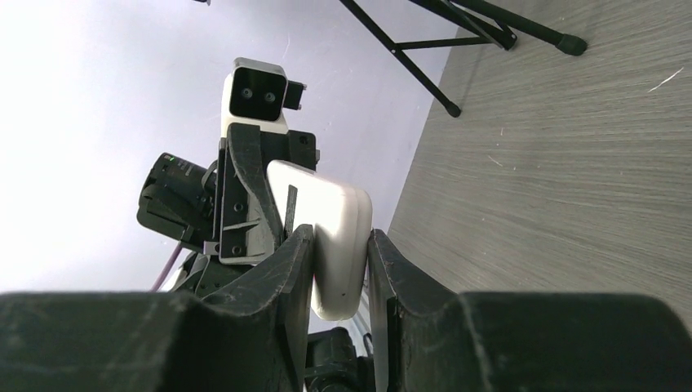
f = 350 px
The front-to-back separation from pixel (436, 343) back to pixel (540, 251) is 302 mm.
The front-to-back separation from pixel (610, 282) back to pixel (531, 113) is 142 mm.
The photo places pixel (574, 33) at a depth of 391 mm.
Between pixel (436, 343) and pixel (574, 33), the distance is 466 mm.
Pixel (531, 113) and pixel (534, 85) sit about 40 mm from each other.
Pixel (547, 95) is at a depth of 404 mm.
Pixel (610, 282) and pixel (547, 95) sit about 226 mm from each other.
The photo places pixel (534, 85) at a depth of 430 mm.
